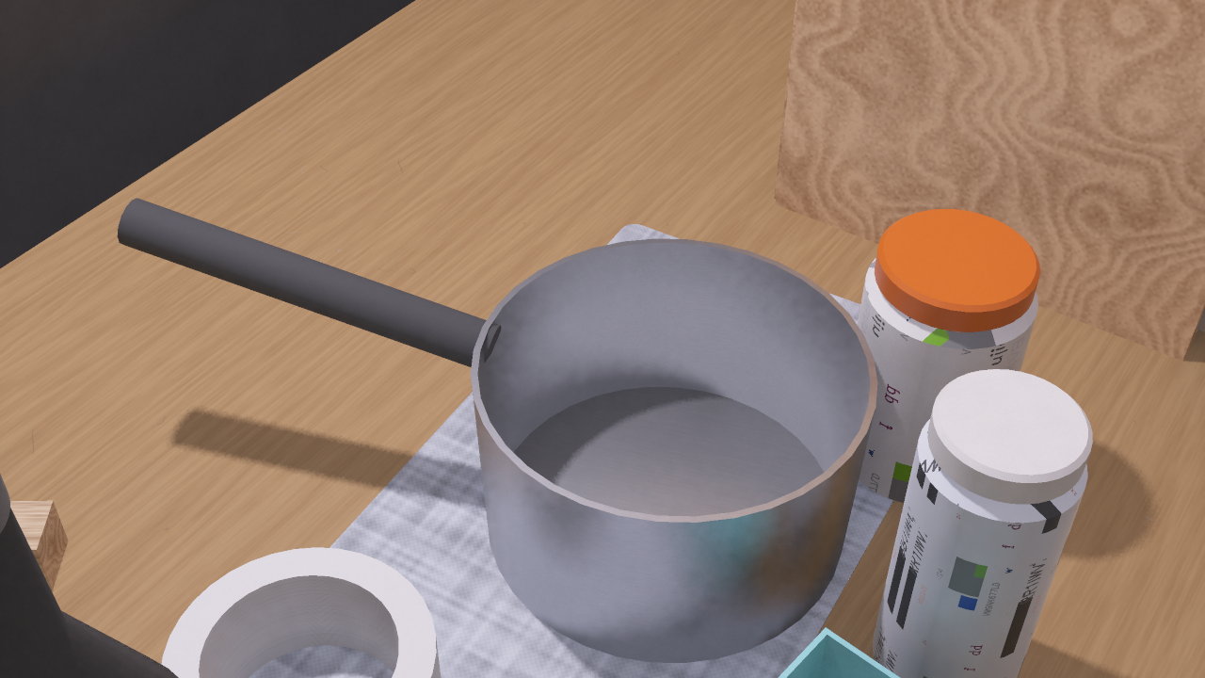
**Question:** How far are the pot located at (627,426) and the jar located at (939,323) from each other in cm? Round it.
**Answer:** 17 centimeters

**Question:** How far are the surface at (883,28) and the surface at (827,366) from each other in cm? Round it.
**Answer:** 19 centimeters

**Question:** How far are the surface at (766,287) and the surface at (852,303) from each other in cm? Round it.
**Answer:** 13 centimeters

